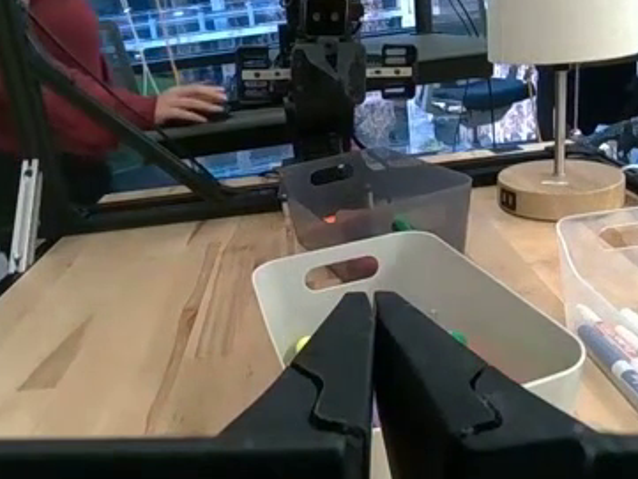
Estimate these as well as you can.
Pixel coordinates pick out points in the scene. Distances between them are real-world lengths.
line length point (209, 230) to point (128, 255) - 104 mm
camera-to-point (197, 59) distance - 4210 mm
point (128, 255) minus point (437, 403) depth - 622 mm
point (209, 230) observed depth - 733 mm
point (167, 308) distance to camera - 547 mm
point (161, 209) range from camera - 779 mm
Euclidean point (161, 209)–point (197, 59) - 3734 mm
